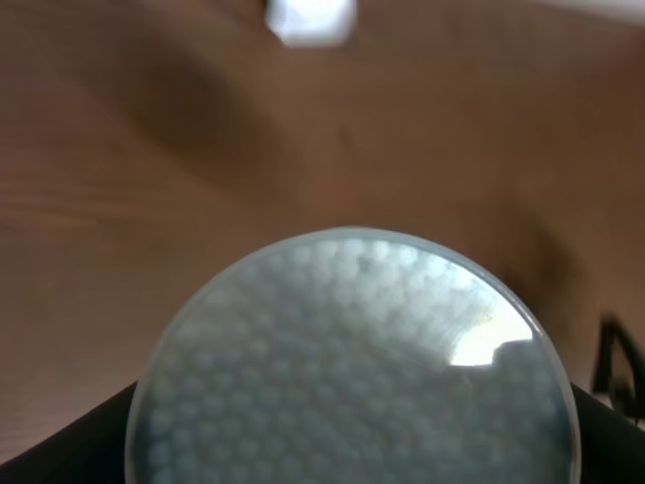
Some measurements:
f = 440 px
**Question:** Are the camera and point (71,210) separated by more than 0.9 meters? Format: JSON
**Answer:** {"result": false}

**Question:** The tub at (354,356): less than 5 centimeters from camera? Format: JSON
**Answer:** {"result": false}

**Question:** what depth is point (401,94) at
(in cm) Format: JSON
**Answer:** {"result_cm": 55}

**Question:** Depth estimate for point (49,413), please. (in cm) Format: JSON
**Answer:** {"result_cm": 37}

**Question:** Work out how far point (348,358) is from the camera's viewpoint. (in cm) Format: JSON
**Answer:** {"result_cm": 8}

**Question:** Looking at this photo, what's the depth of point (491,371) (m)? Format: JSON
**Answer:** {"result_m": 0.08}

